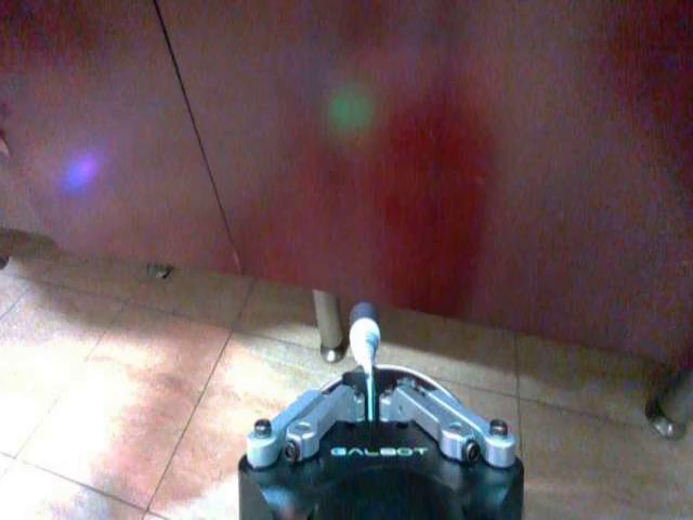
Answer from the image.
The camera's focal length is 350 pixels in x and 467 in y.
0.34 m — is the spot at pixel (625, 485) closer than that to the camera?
no
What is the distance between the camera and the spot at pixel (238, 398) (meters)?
I'd say 0.712 m.
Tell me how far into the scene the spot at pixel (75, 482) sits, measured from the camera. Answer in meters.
0.639 m.
